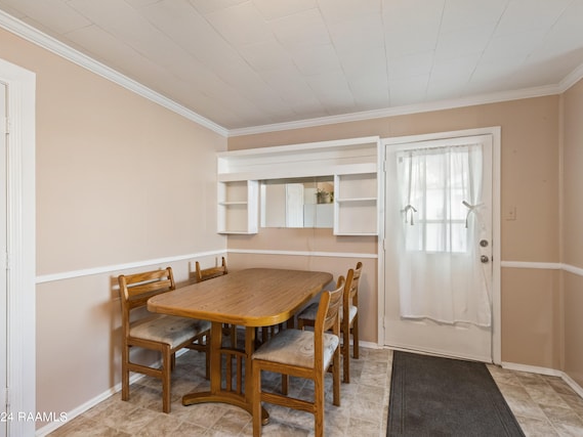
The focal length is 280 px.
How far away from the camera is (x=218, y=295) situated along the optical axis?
202 cm

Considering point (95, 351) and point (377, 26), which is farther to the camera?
point (95, 351)

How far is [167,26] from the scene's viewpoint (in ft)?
5.53

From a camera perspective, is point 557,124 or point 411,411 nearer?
point 411,411

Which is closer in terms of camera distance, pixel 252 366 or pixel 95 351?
pixel 252 366

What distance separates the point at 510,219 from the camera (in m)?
2.45

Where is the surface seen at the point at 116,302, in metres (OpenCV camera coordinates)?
(-1.35, 0.65, 2.27)

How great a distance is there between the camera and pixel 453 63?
79.3 inches

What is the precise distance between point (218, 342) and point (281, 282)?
2.15ft

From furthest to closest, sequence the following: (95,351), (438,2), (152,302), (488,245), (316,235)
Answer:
(316,235) > (488,245) > (95,351) > (152,302) > (438,2)

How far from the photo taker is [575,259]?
2.12 m

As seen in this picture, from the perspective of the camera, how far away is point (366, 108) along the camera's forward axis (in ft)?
9.42

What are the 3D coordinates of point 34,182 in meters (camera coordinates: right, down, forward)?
(-1.54, -0.22, 1.78)

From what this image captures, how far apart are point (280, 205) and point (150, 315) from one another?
1.70 metres

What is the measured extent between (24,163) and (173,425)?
184 cm

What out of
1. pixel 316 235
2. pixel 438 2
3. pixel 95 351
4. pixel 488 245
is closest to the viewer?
pixel 438 2

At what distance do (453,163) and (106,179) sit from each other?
2.95 m

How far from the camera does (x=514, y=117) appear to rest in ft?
7.97

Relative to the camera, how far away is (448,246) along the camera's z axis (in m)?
2.62

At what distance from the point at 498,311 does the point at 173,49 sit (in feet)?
11.0

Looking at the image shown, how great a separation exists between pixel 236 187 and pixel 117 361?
208 cm

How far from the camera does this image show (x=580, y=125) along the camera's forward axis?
6.80 feet

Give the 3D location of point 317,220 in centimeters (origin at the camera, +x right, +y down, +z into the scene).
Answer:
(29, 2, 317)
